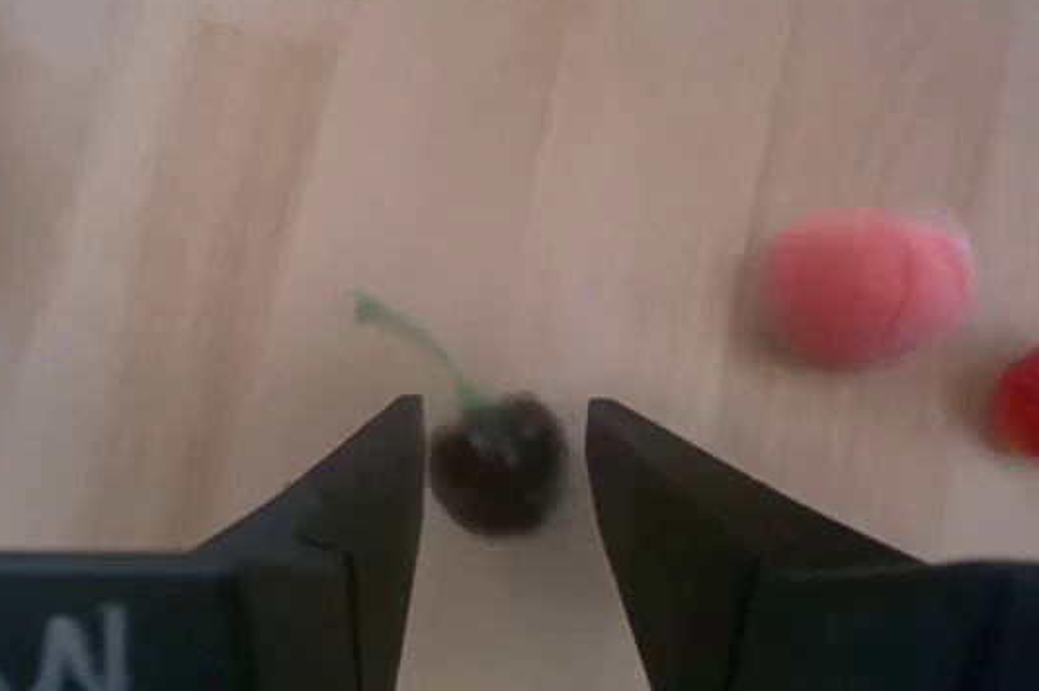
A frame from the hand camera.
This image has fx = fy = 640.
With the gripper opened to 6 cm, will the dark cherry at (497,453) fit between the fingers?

Yes

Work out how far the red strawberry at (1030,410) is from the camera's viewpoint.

12 cm

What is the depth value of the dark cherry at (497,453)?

10 cm

